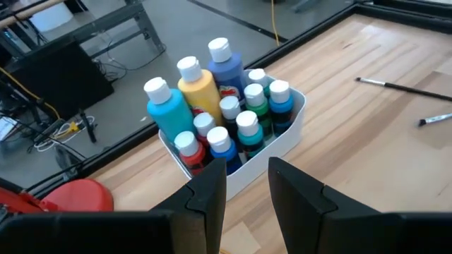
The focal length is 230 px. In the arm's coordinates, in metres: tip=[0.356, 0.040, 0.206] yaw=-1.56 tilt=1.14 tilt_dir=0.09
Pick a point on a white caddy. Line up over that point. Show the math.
White caddy: at (286, 134)
Spot straight below the gripper: below the picture
Gap right in the picture ≈ 0.046 m
Gap up in the picture ≈ 0.158 m
Picture right, in the arm's axes = (cos(yaw), sin(yaw)) = (cos(-1.56), sin(-1.56)) = (0.011, -1.000)
Picture up, in the arm's axes = (-sin(yaw), cos(yaw)) = (1.000, 0.011)
Move = gap right * picture right + gap up * picture up = 0.046 * (0.011, -1.000) + 0.158 * (1.000, 0.011) = (0.159, -0.044) m
Target = tip + move = (0.356, 0.040) + (0.159, -0.044) = (0.515, -0.004) m
Length of the move = sqrt(0.159^2 + (-0.044)^2) = 0.165 m
Lined up to begin with (within 0.02 m)? 0.165 >= 0.02, so no
